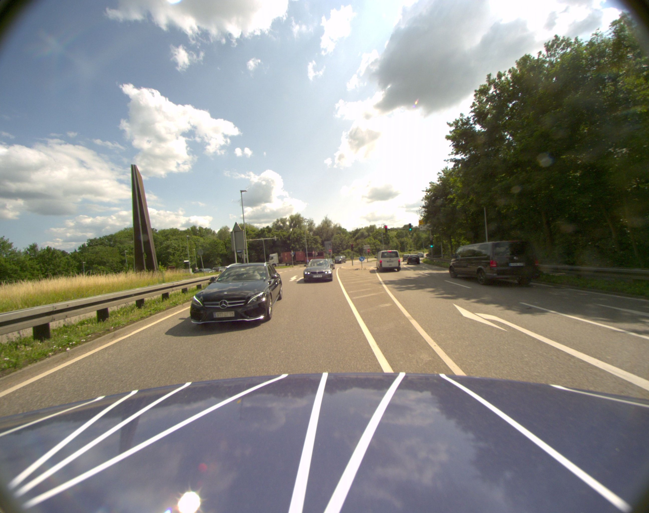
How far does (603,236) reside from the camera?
14645 mm

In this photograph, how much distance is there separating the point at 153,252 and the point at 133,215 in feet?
13.2

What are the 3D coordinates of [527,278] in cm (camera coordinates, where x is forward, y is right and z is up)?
(865, 768, -73)

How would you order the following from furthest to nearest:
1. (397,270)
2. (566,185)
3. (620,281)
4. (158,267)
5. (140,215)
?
(158,267) > (140,215) > (397,270) > (566,185) > (620,281)

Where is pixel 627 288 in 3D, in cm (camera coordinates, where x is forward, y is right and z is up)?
(730, 966, -95)

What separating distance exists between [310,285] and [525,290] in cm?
1013

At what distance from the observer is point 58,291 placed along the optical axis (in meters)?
11.1

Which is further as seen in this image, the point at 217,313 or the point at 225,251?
the point at 225,251

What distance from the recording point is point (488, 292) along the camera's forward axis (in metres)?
9.14

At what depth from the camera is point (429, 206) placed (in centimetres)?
2778

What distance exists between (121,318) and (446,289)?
38.3 ft

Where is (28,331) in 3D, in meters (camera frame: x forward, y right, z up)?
(3.78, -4.94, -1.21)

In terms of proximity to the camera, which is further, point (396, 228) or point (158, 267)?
point (396, 228)

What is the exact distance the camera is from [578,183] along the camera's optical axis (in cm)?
1005

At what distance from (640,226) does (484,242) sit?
11542 mm

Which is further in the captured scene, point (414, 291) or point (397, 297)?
point (414, 291)

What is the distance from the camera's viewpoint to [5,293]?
411 inches

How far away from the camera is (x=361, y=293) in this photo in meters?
10.1

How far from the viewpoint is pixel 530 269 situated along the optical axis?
870 cm

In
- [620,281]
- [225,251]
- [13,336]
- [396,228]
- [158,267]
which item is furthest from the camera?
[225,251]

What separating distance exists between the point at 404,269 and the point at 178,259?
8056 cm

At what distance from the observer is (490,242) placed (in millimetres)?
21896

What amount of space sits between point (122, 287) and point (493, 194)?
2358 cm
